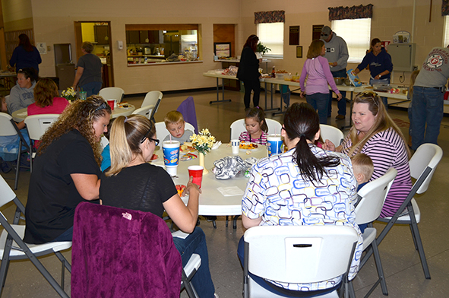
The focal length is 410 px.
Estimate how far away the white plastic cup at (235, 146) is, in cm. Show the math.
Opposite edges: (235, 139), (235, 154)
True size ≈ 11.3 cm
Size in the image = 154 - 139 = 15 px
Depth = focal length · true size / size in the image = 410 · 11.3 / 15 = 308.9 cm
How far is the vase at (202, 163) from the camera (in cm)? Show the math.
Opposite edges: (199, 152), (205, 174)
True size ≈ 14.3 cm
Size in the image = √((205 - 199)² + (174 - 152)²) = 23 px
Depth = focal length · true size / size in the image = 410 · 14.3 / 23 = 254.9 cm
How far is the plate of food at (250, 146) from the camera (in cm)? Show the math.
Opposite edges: (239, 145), (258, 147)
True size ≈ 14.5 cm
Size in the image = √((258 - 239)² + (147 - 145)²) = 19 px
Depth = focal length · true size / size in the image = 410 · 14.5 / 19 = 312.9 cm
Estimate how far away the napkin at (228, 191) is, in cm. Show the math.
Opposite edges: (218, 191), (242, 190)
True size ≈ 12.9 cm
Size in the image = √((242 - 218)² + (191 - 190)²) = 24 px
Depth = focal length · true size / size in the image = 410 · 12.9 / 24 = 220.4 cm
